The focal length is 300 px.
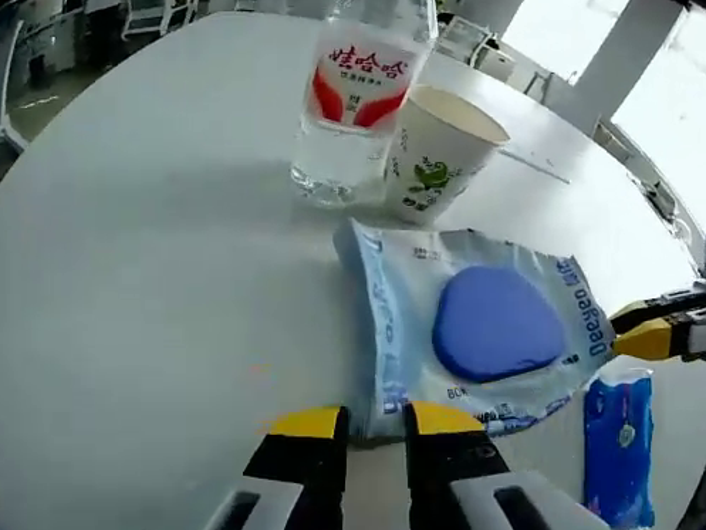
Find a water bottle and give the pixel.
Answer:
[361,77]

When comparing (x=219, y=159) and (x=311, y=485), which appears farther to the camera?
(x=219, y=159)

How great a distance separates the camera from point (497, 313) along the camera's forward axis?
165 millimetres

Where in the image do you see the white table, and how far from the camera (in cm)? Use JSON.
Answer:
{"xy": [127, 262], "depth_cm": 13.2}

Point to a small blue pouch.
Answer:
[620,449]

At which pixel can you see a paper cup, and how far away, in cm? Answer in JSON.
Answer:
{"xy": [436, 151], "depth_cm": 15.8}

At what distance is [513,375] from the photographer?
0.15m

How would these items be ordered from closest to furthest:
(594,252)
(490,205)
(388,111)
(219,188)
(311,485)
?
(311,485) < (388,111) < (219,188) < (490,205) < (594,252)

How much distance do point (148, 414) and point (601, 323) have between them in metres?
0.30

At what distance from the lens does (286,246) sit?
0.551 feet

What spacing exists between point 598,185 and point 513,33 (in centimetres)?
404.2

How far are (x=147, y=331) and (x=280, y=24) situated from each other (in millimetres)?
694

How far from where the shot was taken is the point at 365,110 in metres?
0.14

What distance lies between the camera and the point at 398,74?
0.401 ft

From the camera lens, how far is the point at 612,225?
1.233ft

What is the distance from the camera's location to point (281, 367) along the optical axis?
128 mm

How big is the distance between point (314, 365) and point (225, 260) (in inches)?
2.88

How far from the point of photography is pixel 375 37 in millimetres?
107

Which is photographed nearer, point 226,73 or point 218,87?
point 218,87

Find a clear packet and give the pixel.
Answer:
(468, 333)

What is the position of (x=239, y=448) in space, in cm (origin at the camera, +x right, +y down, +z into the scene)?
(-4.9, 7.5, 10.2)

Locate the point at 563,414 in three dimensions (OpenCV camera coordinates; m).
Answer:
(0.138, 0.100, 0.145)
